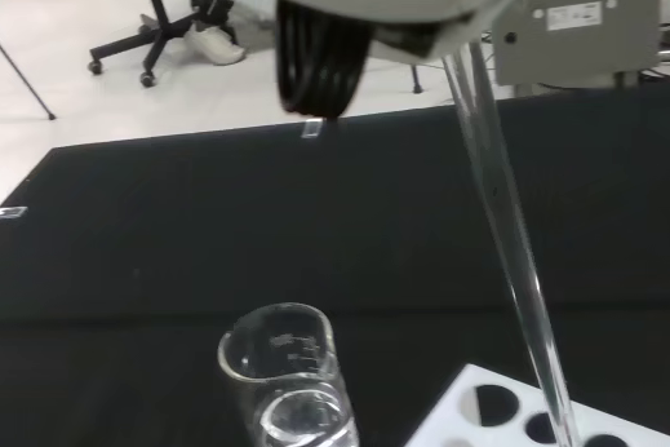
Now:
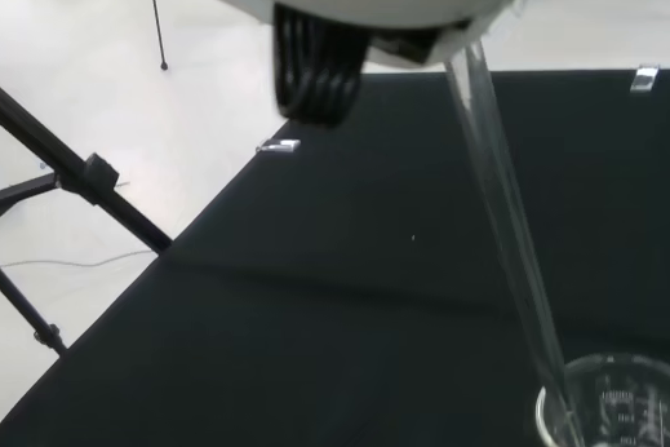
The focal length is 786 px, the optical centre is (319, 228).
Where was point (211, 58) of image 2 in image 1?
out of view
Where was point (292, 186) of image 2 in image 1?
[22, 245]
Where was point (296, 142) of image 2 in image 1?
[24, 209]
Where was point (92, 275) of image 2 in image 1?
out of view
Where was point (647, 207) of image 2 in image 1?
[318, 221]
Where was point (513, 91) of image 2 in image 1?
[214, 147]
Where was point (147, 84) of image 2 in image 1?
out of view
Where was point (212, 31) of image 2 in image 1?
out of view
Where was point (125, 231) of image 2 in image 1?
out of view
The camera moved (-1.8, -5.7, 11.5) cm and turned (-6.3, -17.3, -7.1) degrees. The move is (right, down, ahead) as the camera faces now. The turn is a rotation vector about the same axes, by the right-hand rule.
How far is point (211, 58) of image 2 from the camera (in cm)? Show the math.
In image 1: out of view, so can't triangulate
Depth by eye ≈ 311.2 cm
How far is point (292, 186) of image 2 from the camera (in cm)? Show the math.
In image 1: (22, 245)
Lens distortion: small
With the camera's turn undone = (22, 245) rotated by (6.3, 17.3, 7.1) degrees = (276, 139)
Disparity in y = 139 - 186 = -47 px
Pixels from centre = 139 - 228 = -89 px
Depth = (focal length * move down - pixels from centre * move ahead) / disparity = (786 * (-5.7) - (-89) * 11.5) / (-47) = (-4480.2 - (-1023.5)) / (-47) = -3456.7 / (-47) = 73.5 cm
